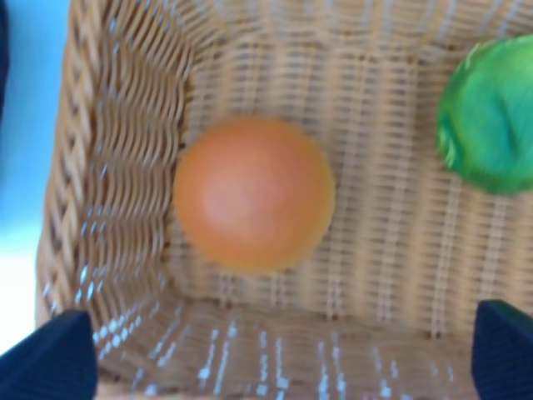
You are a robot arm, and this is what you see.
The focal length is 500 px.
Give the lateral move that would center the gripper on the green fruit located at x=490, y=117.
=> Right by 3.1 in.
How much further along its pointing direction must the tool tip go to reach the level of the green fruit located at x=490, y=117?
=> Approximately 3.3 in.
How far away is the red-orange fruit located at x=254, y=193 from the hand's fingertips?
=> Approximately 2.9 in.
